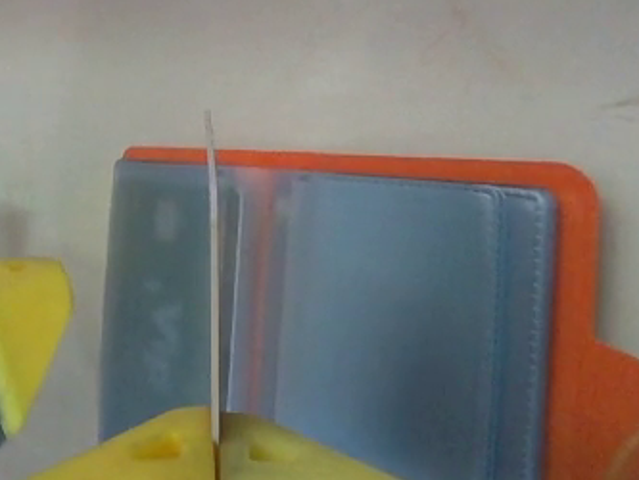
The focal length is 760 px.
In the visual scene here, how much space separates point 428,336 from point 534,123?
46mm

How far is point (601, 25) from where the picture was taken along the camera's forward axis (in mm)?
142

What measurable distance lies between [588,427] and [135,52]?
16.4 centimetres

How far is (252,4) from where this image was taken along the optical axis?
197mm

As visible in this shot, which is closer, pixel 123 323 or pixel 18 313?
pixel 18 313

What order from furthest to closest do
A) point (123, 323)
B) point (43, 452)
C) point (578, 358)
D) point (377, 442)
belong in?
point (43, 452) → point (123, 323) → point (377, 442) → point (578, 358)

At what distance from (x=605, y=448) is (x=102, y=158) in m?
0.17

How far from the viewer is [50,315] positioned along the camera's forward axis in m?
0.17

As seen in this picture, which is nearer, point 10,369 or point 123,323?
point 10,369

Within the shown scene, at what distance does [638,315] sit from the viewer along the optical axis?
141mm

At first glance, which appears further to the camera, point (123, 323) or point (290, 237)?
point (123, 323)

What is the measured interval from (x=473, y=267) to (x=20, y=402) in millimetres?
99

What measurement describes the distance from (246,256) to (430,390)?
5.6cm

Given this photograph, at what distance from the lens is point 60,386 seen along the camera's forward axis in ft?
0.86

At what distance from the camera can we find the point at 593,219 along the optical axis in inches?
5.48

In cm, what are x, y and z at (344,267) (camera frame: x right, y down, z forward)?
(0.5, 0.6, 16.8)

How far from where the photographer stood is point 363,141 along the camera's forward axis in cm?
17.6

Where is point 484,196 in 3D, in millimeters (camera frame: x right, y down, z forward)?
(30, -8, 147)

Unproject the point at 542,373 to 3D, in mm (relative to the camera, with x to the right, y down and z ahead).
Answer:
(39, 23, 142)

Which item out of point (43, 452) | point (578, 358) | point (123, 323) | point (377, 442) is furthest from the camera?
point (43, 452)

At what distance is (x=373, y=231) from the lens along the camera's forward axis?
0.537 feet

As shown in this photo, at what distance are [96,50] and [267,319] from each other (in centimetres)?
12.0

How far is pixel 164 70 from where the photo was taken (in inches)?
8.69
